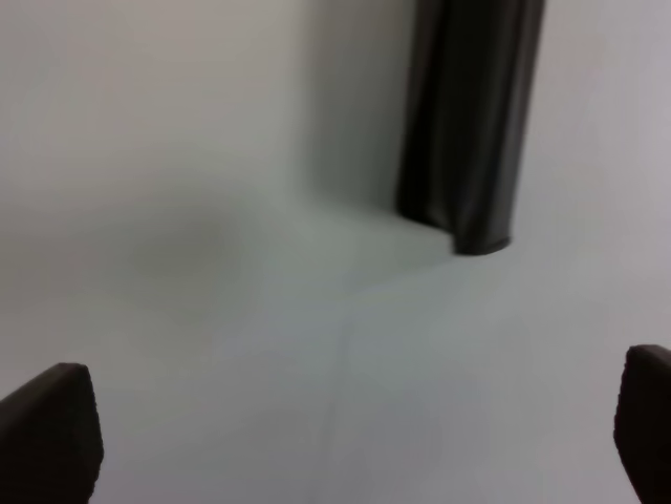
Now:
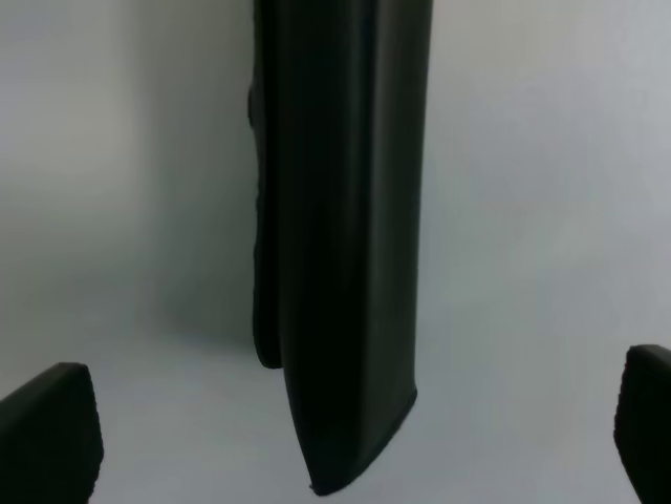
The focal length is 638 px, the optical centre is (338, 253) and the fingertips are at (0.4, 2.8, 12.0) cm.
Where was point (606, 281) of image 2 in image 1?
out of view
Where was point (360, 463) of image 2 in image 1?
[484, 247]
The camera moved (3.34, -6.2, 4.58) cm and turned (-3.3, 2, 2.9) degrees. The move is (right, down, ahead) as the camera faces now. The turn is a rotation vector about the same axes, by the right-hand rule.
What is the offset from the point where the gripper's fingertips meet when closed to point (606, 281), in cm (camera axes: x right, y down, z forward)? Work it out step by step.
In image 1: out of view, so can't triangulate
Depth: about 19.8 cm
Right of the camera = (x - centre x) * depth / focal length = (606 - 338) * 19.8 / 638 = 8.3 cm
Down from the camera = (y - centre y) * depth / focal length = (281 - 253) * 19.8 / 638 = 0.9 cm
Offset = (right, down, depth) - fingertips = (8.3, 0.9, 19.8) - (0.4, 2.8, 12.0) = (7.9, -1.9, 7.8) cm
Is that point where the fingertips would close? no
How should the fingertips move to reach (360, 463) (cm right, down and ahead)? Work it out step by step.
In image 1: (484, 247)
Lens distortion: small
Without the rotation = (484, 247) rotated by (3.3, -2, -2.9) degrees = (460, 204)
Disparity in y = 204 - 463 = -259 px
Pixels from centre = 204 - 253 = -49 px
Depth = (focal length * move down - pixels from centre * move ahead) / disparity = (638 * (-6.2) - (-49) * 4.58) / (-259) = (-3955.6 - (-224.42)) / (-259) = -3731.18 / (-259) = 14.4 cm
Right of the camera = (x - centre x) * depth / focal length = (360 - 338) * 14.4 / 638 = 0.5 cm
Down from the camera = (y - centre y) * depth / focal length = (463 - 253) * 14.4 / 638 = 4.7 cm
Offset = (right, down, depth) - fingertips = (0.5, 4.7, 14.4) - (0.4, 2.8, 12.0) = (0.1, 1.9, 2.4) cm
Is that point where the fingertips would close? no
